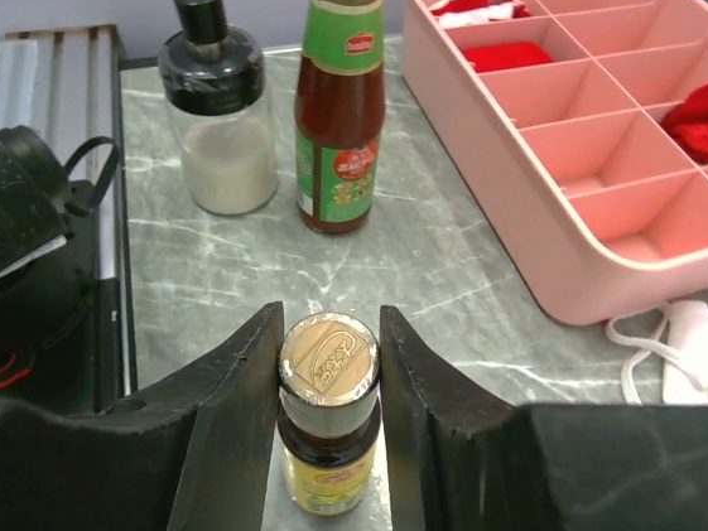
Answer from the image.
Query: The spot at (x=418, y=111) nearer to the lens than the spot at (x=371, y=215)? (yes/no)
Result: No
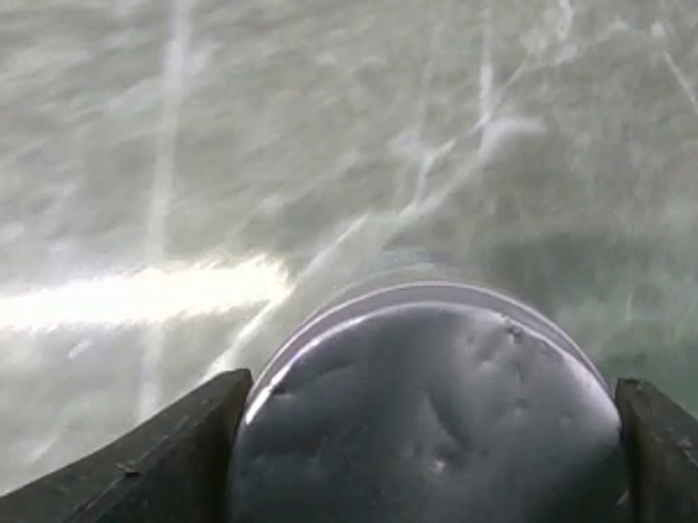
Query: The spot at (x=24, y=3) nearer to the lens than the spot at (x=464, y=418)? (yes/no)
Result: No
